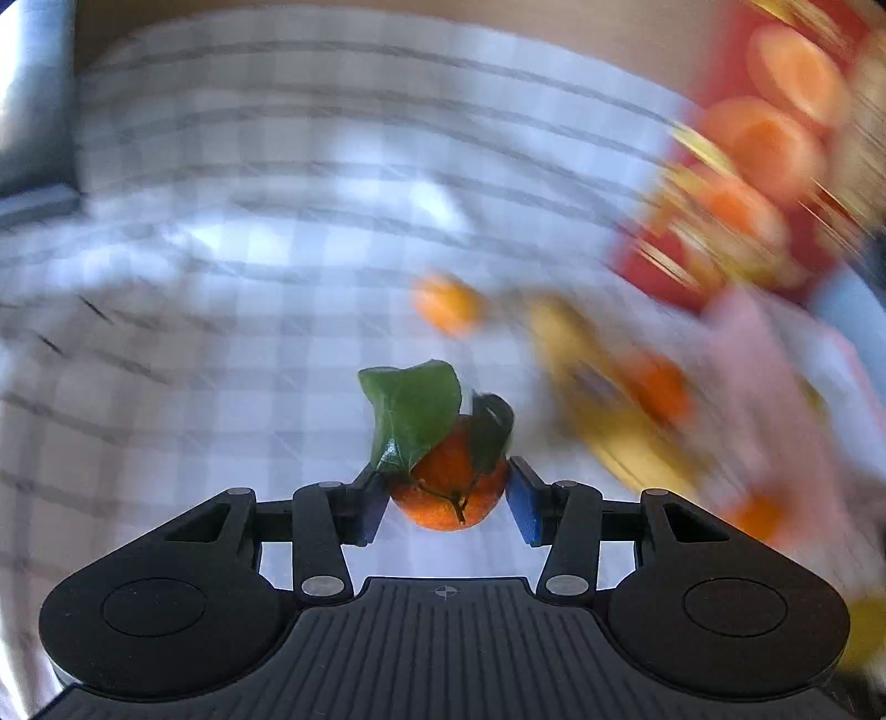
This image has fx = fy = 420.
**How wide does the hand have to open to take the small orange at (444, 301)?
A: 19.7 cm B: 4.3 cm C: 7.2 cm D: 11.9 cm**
B

